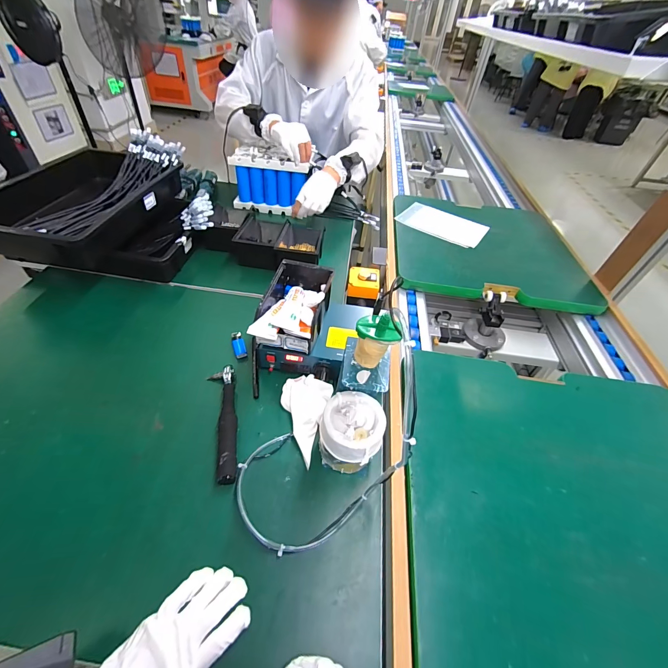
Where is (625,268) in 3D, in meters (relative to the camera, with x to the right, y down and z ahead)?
(0.667, -0.151, 0.764)

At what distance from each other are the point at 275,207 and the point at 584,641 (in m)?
1.10

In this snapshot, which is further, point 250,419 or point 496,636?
point 250,419

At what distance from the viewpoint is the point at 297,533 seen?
428 millimetres

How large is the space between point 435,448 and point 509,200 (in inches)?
42.54

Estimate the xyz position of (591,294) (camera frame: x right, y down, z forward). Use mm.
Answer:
(618, -97, 802)

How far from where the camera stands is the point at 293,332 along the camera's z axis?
1.712 feet

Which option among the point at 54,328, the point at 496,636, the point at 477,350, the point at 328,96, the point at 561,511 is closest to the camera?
the point at 496,636

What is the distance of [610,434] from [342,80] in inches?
45.97

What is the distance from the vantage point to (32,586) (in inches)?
14.95

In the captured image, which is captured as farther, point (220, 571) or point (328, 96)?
point (328, 96)

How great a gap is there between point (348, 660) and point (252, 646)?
0.344ft

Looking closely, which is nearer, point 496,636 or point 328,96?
point 496,636

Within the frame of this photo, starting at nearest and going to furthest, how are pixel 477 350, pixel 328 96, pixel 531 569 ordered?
pixel 531 569, pixel 477 350, pixel 328 96

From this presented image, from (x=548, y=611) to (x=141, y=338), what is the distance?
0.75m

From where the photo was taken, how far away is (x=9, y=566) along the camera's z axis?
384mm

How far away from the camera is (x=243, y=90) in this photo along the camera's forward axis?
1018 millimetres

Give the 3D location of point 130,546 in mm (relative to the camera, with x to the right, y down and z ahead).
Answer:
(-256, 266, 403)

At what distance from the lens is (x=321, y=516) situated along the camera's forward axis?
1.471 ft

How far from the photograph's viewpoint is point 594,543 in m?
0.41

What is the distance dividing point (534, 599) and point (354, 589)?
0.649 feet

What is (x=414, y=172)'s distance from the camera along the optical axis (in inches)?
65.72

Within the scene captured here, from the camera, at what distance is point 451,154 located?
7.837 ft
